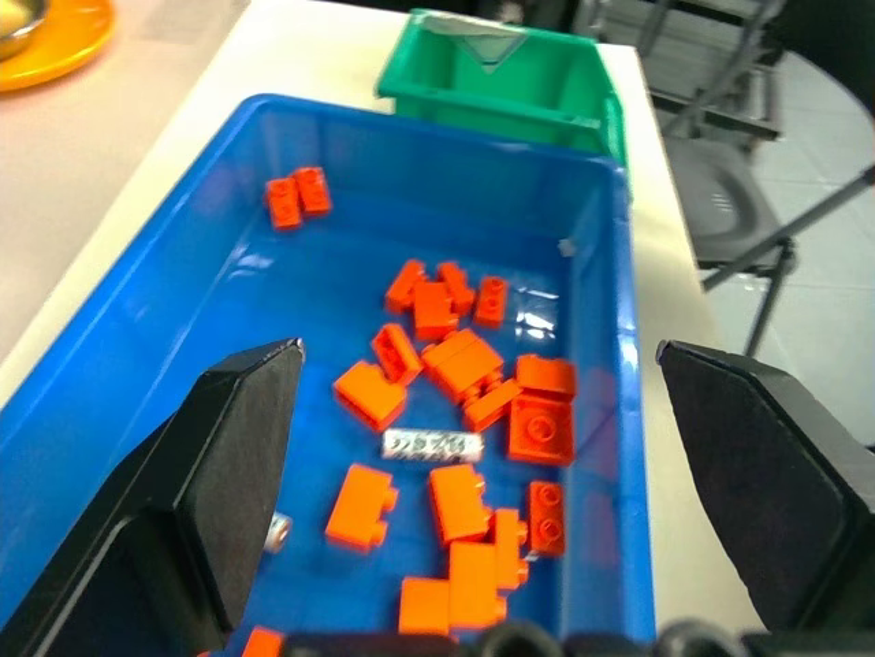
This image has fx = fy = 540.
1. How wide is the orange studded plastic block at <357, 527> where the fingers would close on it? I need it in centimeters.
1.9 cm
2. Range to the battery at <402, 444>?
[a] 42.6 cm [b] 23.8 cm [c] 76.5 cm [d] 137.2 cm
[b]
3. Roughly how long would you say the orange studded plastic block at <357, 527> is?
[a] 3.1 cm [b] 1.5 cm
[a]
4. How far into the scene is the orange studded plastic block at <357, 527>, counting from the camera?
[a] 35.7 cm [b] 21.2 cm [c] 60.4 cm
[b]
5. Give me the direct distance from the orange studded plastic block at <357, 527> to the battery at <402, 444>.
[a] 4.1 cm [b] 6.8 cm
[a]
